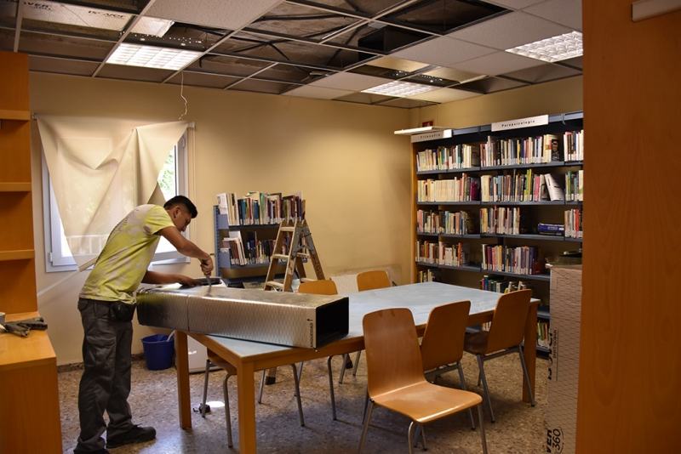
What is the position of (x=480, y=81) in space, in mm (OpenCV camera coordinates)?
(1548, -1614, 5586)

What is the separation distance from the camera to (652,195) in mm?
1305

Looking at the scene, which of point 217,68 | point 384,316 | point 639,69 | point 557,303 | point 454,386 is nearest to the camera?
point 639,69

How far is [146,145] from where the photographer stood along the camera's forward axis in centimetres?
469

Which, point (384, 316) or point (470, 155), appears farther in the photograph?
point (470, 155)

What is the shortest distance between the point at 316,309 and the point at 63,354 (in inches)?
126

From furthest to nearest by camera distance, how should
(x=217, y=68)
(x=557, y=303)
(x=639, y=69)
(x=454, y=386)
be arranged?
(x=217, y=68) → (x=454, y=386) → (x=557, y=303) → (x=639, y=69)

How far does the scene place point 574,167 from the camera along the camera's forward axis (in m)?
4.89

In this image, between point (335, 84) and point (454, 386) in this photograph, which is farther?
point (335, 84)

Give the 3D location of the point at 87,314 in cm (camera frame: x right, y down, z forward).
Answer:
(-145, 50, 290)

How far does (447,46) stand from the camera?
386 centimetres

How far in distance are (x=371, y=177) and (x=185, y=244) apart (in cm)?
364

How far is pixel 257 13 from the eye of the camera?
3193mm

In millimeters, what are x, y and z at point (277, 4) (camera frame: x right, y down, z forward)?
(-375, -1334, 3027)

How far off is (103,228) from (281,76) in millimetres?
2326

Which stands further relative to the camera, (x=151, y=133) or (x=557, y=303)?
(x=151, y=133)

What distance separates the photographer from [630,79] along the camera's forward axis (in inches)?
52.5

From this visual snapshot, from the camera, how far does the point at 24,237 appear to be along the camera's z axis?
3.11 meters

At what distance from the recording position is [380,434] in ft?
10.7

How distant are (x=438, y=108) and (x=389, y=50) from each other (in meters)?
2.40

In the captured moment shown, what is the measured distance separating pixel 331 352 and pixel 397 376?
0.46m

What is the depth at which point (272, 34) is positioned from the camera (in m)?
3.60

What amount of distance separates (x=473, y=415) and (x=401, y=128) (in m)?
3.98
